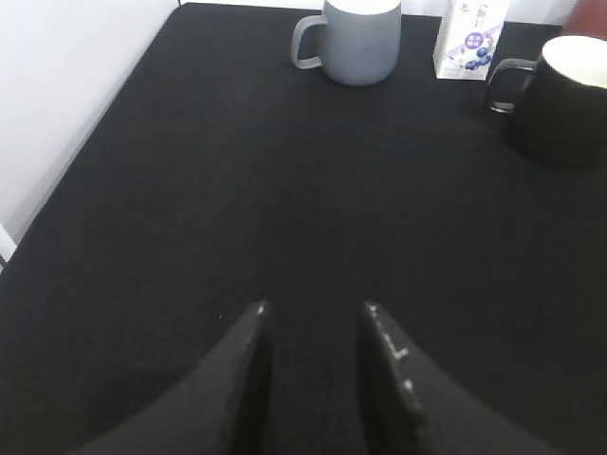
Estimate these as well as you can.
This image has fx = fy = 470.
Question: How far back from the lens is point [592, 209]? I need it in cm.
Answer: About 38.8 centimetres from the camera.

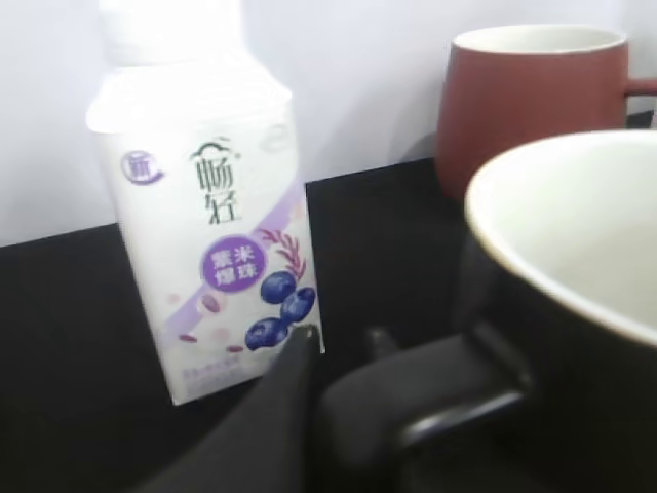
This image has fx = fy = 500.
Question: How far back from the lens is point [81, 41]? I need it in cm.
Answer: About 23.9 centimetres from the camera.

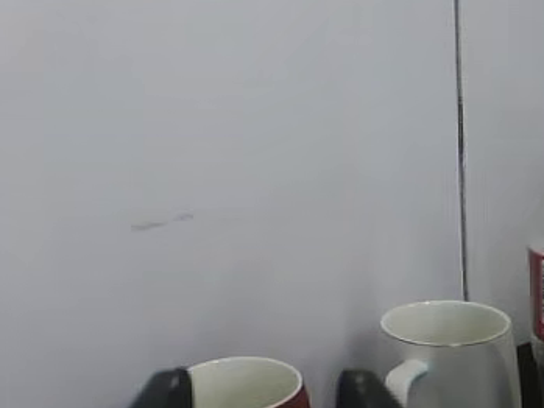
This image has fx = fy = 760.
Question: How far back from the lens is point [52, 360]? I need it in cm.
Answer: About 43.7 centimetres from the camera.

